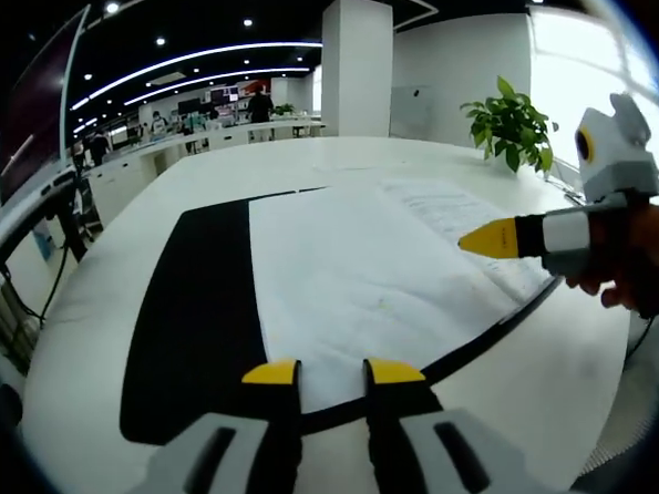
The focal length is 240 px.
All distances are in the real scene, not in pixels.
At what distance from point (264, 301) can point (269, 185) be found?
0.912 feet

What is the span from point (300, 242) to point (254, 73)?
6976 millimetres

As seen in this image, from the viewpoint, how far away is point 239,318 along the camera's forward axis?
0.492 feet

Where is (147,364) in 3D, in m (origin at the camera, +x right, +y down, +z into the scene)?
(-0.124, 0.079, 0.107)

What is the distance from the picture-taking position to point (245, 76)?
4872 millimetres

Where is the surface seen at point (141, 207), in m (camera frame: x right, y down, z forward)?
(-0.379, -0.082, 0.351)

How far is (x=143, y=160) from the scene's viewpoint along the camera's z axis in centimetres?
169.9

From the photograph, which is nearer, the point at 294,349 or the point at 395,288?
the point at 294,349

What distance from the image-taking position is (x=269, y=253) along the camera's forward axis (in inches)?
8.44

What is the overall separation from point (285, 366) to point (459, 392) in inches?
3.92

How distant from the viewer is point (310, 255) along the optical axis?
208 millimetres

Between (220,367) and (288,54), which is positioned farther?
(288,54)

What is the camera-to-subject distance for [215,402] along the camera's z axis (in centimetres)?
9.6

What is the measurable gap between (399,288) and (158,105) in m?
7.535

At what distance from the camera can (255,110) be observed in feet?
11.961

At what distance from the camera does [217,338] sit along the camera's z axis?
13.4cm

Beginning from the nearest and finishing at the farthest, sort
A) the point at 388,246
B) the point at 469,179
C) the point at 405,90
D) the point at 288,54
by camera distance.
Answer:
the point at 388,246, the point at 469,179, the point at 405,90, the point at 288,54

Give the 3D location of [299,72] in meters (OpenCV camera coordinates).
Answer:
(-0.877, -5.041, 5.313)

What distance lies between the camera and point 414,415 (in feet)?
0.192

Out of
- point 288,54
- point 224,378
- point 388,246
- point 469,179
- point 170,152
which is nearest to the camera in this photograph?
point 224,378

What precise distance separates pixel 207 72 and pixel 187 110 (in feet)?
4.775

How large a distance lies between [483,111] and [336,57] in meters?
2.352

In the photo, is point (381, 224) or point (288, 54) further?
point (288, 54)
